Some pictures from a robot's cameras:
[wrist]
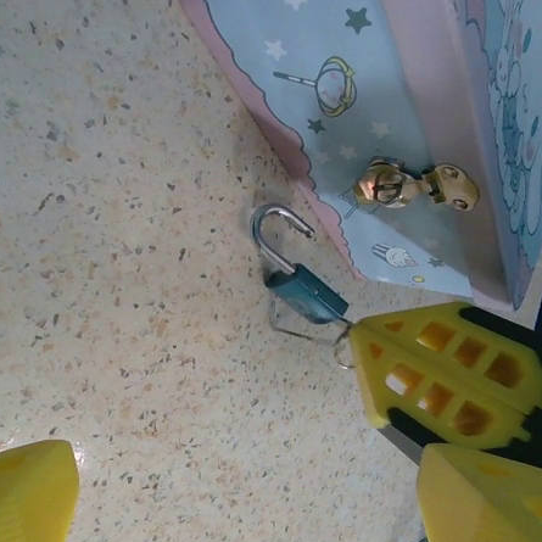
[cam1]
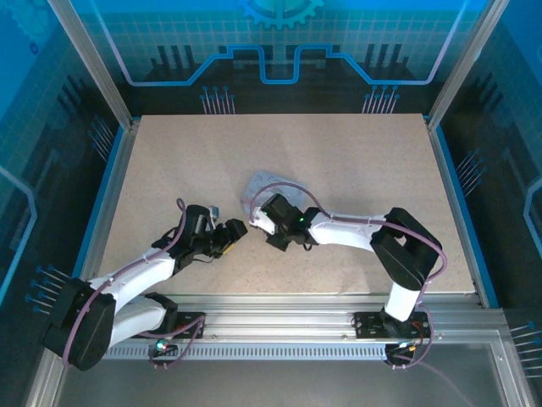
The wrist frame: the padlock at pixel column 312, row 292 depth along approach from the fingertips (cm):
8.3
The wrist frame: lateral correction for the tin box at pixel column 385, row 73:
right
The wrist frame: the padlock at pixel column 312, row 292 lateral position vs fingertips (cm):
right by 2.3
